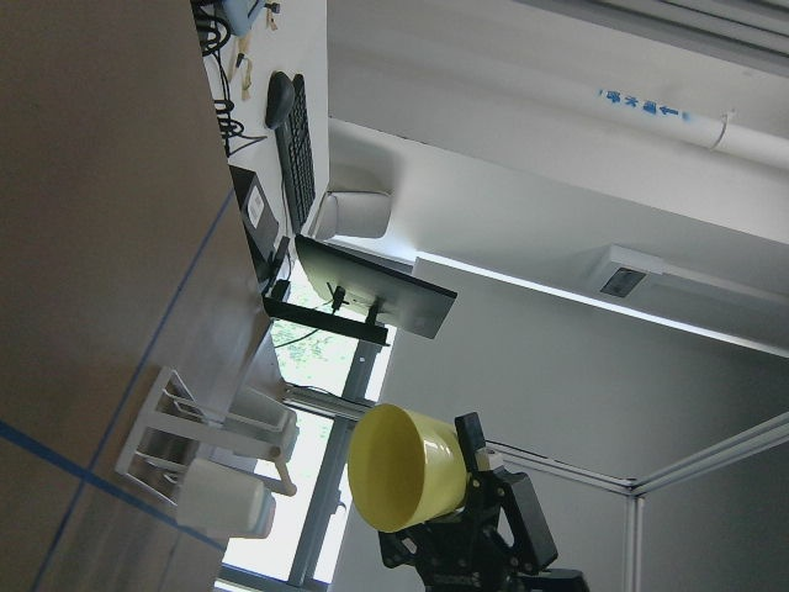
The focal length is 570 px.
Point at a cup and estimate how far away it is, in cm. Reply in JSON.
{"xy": [407, 468], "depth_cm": 45.0}
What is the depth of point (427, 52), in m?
2.41
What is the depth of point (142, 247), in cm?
58.7
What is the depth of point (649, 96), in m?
2.64
